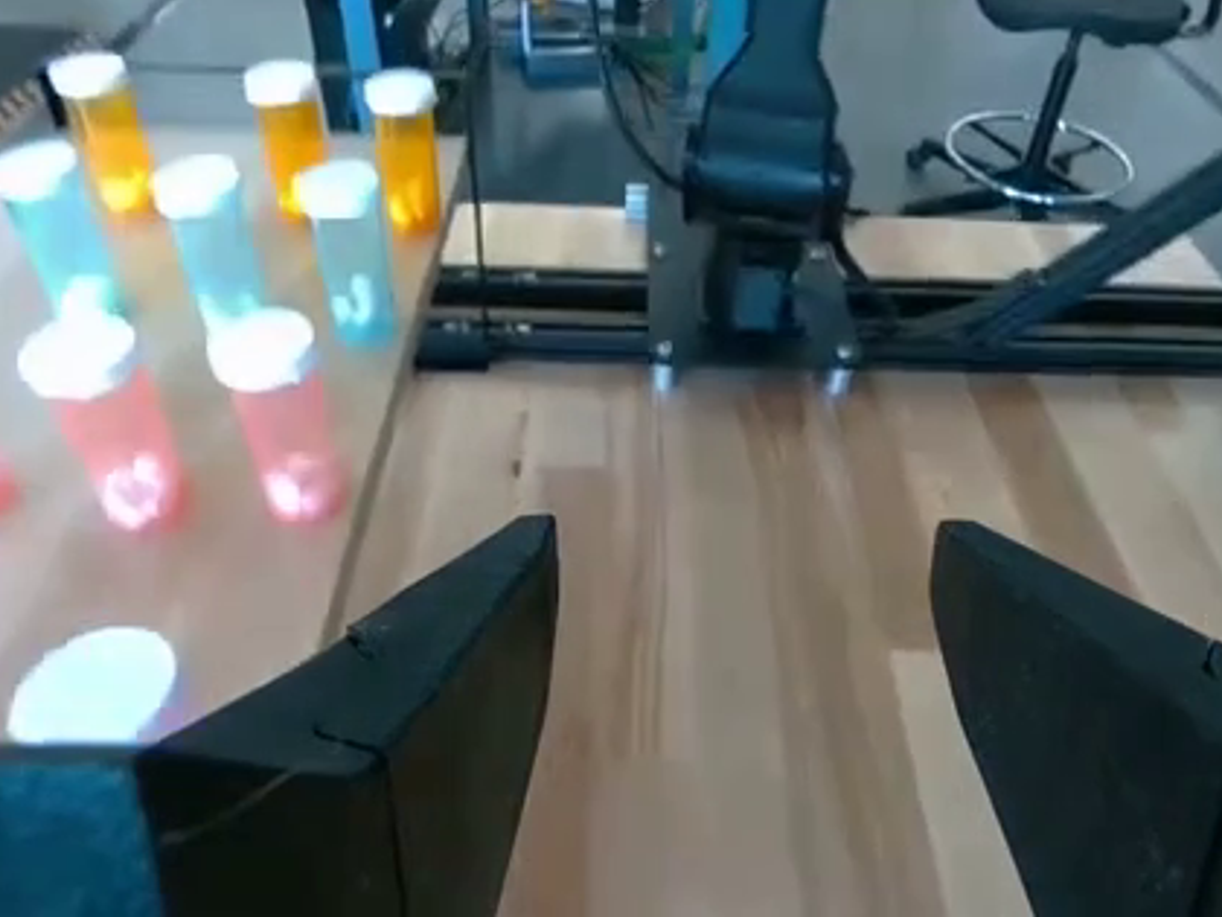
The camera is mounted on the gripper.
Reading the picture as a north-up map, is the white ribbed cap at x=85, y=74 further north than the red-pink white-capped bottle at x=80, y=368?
yes
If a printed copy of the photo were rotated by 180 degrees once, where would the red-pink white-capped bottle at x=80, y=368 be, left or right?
right
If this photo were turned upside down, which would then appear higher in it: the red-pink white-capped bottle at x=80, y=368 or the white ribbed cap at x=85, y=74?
the red-pink white-capped bottle
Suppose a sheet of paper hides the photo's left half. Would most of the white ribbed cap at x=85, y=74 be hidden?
yes
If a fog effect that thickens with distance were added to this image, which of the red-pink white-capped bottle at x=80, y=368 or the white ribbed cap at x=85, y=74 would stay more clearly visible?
the red-pink white-capped bottle
